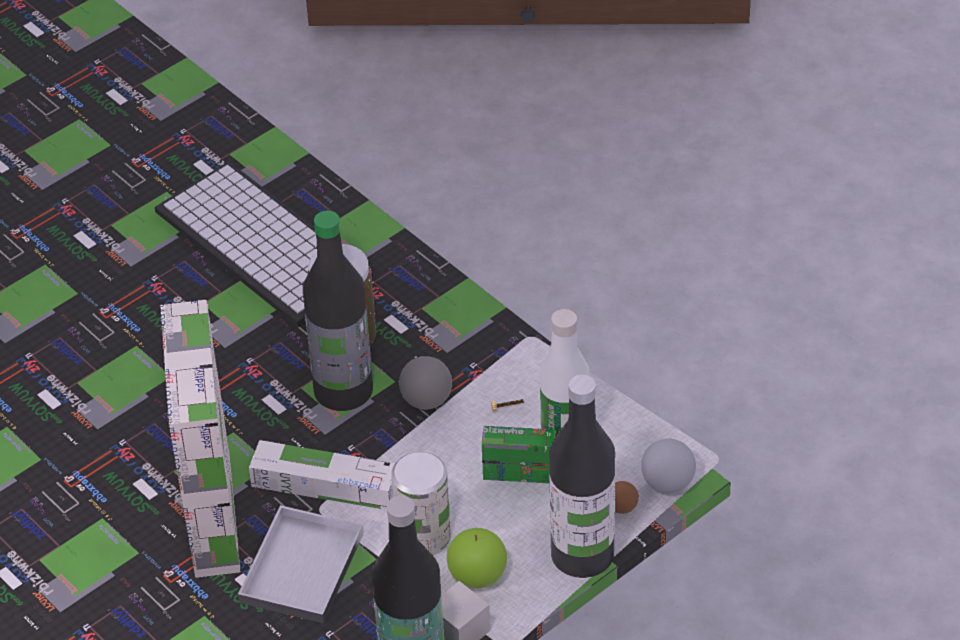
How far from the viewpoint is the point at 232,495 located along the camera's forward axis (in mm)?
3268

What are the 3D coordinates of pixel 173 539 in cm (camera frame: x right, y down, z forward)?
(-37.1, 26.6, 326.1)

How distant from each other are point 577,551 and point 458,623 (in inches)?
6.82

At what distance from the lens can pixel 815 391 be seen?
441.8 centimetres

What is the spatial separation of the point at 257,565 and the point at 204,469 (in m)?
0.193

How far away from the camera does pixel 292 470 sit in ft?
10.761

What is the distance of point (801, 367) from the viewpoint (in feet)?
14.616

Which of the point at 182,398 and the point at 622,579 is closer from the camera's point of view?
the point at 182,398

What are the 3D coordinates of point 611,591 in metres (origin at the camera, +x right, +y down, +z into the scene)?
(0.203, 0.418, 4.146)

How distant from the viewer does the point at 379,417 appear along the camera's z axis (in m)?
3.387

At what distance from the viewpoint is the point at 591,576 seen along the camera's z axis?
3202 millimetres

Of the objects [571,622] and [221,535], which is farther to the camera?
[571,622]

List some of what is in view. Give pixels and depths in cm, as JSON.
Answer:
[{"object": "bottle", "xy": [406, 581], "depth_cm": 294.5}]

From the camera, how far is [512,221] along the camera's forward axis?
15.462ft

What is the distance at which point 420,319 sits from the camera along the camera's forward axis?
350.3 centimetres

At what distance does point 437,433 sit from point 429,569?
42.9 cm

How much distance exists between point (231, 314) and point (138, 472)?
0.937ft

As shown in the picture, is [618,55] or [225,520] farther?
[618,55]
